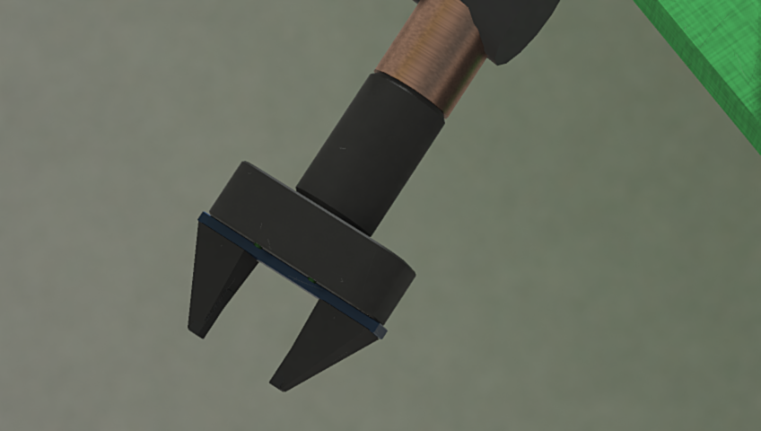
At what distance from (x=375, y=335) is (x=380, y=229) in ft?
3.467

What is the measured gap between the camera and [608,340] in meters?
2.140

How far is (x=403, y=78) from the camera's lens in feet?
3.711

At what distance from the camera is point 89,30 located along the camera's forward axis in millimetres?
2262

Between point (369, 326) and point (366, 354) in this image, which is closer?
point (369, 326)

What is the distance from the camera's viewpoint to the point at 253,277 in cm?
216.6

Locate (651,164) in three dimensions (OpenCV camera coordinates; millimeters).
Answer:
(269, -50, 2206)

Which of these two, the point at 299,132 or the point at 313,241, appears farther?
the point at 299,132

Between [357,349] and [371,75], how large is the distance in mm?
140

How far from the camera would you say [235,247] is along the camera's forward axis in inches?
44.78

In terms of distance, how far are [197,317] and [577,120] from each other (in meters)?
1.129

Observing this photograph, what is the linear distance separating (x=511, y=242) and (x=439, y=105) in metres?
1.048

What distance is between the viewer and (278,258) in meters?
1.132

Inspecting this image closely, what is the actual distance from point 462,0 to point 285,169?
3.552ft

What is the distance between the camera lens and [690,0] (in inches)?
53.95

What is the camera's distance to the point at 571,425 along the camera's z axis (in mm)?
2110

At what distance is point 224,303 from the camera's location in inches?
45.26

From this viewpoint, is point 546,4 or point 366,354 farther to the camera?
point 366,354

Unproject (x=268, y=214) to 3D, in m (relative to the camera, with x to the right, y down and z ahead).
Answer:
(-0.056, -0.001, 1.125)

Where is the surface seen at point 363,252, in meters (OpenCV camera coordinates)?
(-0.009, 0.019, 1.110)

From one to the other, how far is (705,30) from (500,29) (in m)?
0.273
